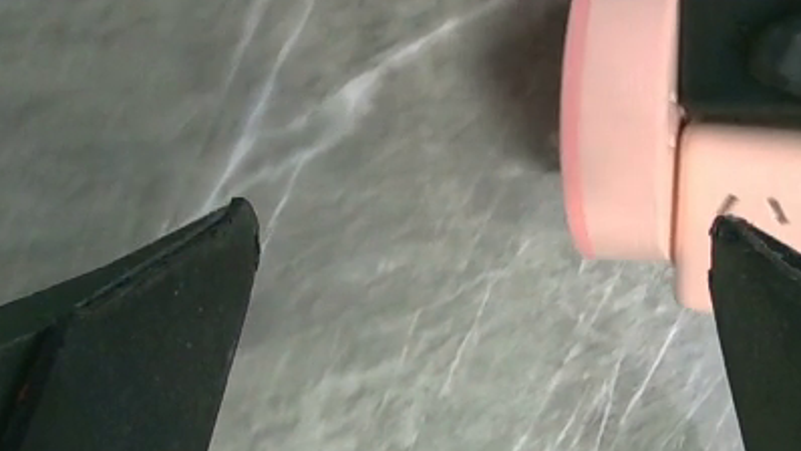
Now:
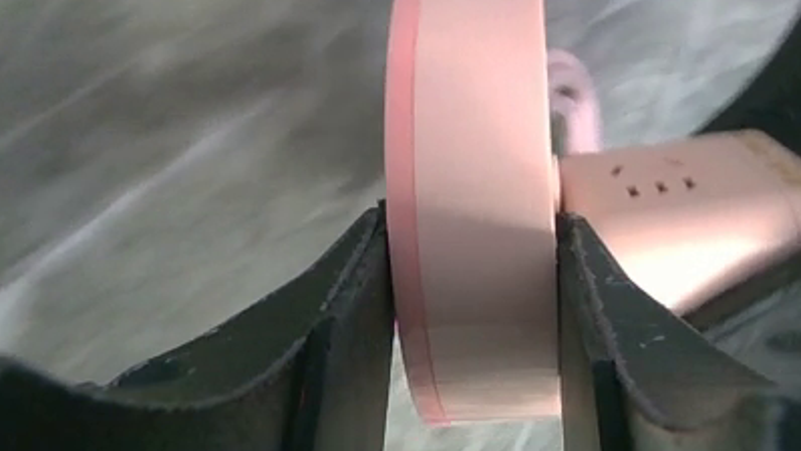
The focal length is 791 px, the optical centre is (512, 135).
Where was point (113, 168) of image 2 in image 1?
[443, 0]
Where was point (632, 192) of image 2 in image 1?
moved
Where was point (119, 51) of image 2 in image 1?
out of view
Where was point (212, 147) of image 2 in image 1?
[501, 5]
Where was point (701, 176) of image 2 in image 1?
moved
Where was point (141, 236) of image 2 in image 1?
[448, 62]
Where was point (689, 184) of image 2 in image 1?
moved
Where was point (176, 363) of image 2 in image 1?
on the gripper
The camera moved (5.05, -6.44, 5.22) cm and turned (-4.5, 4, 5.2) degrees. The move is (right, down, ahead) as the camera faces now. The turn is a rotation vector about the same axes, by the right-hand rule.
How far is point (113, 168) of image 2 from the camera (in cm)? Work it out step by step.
In image 1: (443, 0)
Lens distortion: small
With the camera's turn undone = (443, 0) rotated by (4.5, -4, -5.2) degrees = (370, -57)
Disparity in x = 370 − 113 = 257 px
Pixels from centre = 370 − 512 = -142 px
Depth = (focal length × move right − pixels from centre × move ahead) ÷ disparity = (791 × 5.05 − (-142) × 5.22) ÷ 257 = (3994.55 − (-741.24)) ÷ 257 = 4735.79 ÷ 257 = 18.4 cm
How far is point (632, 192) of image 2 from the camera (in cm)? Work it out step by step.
In image 1: it moved, so can't triangulate
Depth ≈ 17.1 cm
